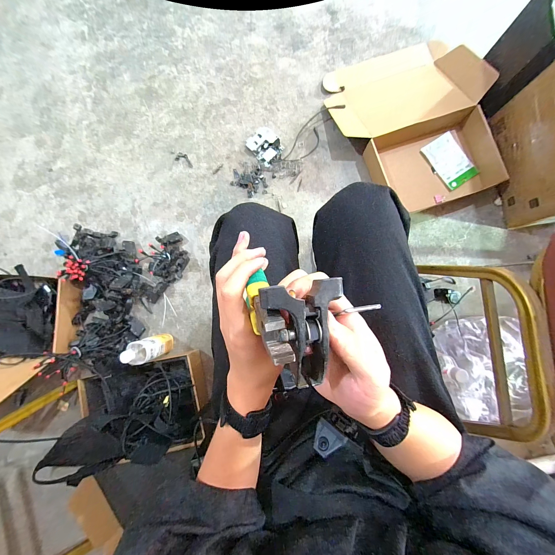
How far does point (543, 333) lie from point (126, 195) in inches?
46.39

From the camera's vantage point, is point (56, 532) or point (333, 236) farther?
point (56, 532)

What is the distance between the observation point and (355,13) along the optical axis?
88.9 cm

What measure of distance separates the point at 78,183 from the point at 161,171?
31.9cm

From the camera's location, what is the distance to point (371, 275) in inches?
12.22

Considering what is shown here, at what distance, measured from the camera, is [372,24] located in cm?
88.1

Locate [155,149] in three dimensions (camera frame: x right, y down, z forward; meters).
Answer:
(-0.445, -0.470, 0.879)

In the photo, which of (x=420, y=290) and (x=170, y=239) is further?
(x=170, y=239)

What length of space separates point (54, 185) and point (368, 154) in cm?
114.2

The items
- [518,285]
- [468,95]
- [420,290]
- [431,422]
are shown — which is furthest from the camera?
[468,95]

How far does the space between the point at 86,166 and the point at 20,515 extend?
1.24 meters

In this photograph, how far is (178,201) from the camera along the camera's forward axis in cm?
86.7

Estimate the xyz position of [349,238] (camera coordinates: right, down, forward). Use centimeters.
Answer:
(9.3, -5.1, 31.1)

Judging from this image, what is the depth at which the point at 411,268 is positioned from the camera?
1.043 feet

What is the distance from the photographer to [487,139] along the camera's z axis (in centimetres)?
76.8

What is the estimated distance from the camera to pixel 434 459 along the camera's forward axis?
266 millimetres

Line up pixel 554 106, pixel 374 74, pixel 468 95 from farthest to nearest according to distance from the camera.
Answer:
1. pixel 374 74
2. pixel 468 95
3. pixel 554 106

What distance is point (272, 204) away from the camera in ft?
2.79

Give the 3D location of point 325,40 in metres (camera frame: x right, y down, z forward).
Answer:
(0.179, -0.874, 0.887)

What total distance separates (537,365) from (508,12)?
117.5cm

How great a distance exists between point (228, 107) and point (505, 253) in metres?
1.11

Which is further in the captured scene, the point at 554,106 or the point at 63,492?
the point at 63,492

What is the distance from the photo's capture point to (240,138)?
86.8cm
